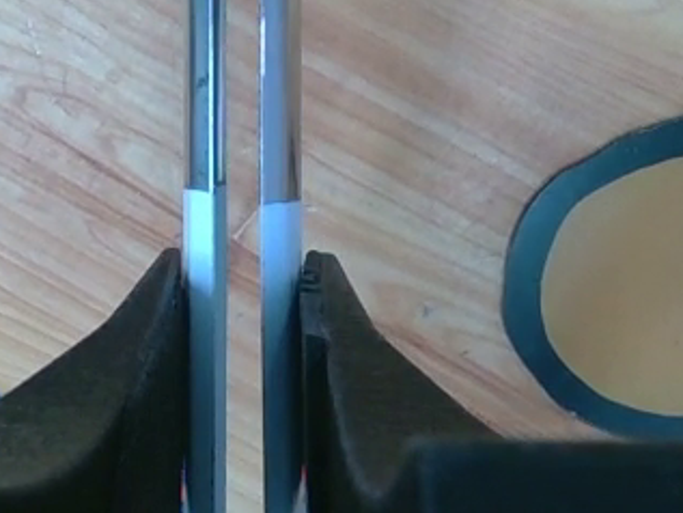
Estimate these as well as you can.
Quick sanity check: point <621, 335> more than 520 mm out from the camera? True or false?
false
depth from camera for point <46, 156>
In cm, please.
23
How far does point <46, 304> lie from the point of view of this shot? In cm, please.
24
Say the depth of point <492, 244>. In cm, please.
23
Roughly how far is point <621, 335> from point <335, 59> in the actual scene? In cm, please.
10
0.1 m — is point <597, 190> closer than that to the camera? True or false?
false
